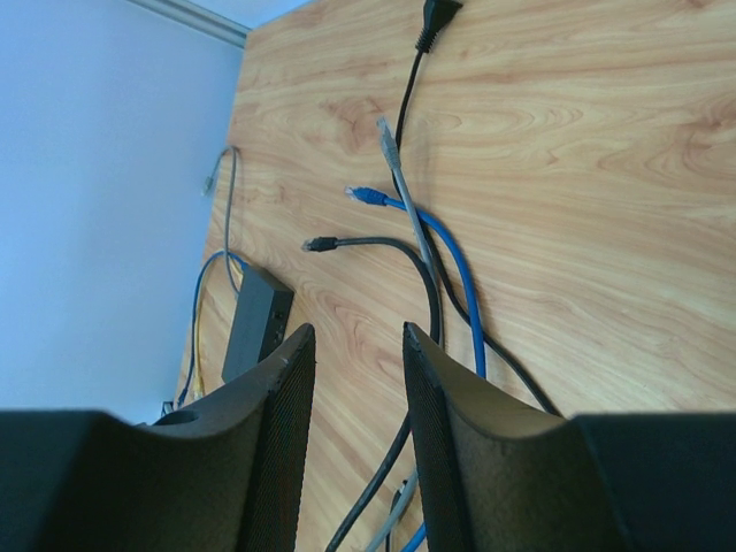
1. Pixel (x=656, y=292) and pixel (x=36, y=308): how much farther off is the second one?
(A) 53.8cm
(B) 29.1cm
(A) 53.8cm
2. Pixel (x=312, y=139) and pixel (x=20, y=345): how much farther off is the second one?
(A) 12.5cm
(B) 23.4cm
(B) 23.4cm
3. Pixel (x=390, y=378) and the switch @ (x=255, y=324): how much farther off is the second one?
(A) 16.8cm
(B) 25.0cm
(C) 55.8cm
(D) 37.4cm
(A) 16.8cm
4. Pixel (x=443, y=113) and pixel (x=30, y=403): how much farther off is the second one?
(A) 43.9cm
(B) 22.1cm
(A) 43.9cm
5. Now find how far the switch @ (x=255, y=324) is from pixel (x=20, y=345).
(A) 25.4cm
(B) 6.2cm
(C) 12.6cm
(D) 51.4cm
(D) 51.4cm
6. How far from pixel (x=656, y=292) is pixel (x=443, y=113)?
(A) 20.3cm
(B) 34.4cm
(A) 20.3cm
